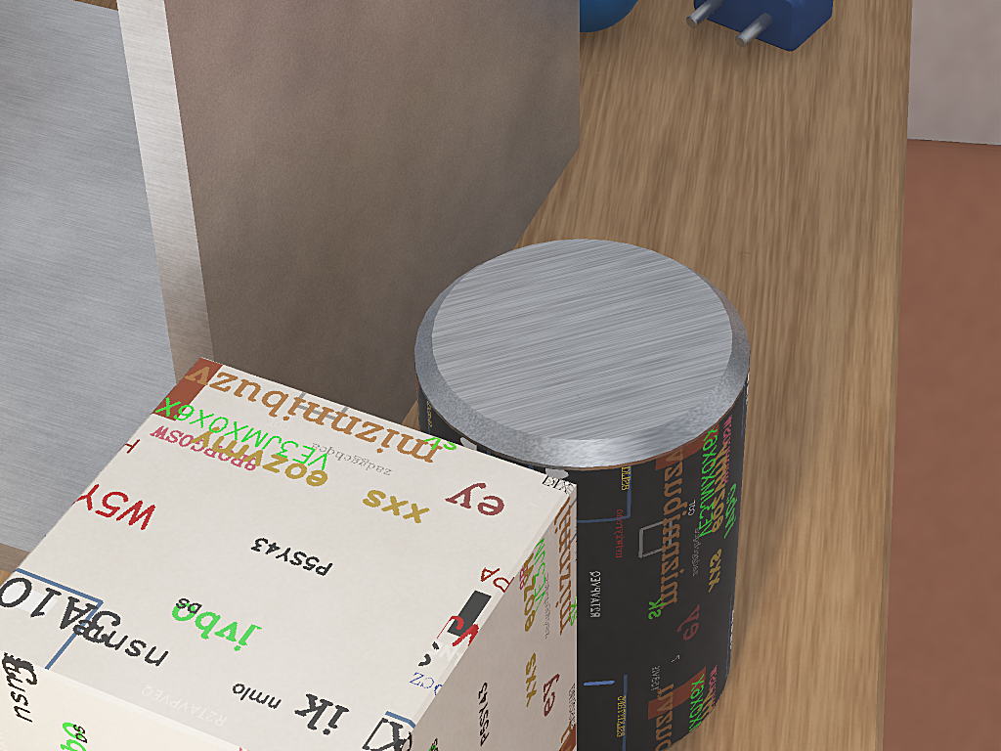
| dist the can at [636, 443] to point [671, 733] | 10.0 cm |
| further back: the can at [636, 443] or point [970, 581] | Point [970, 581] |
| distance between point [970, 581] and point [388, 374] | 127.5 cm |
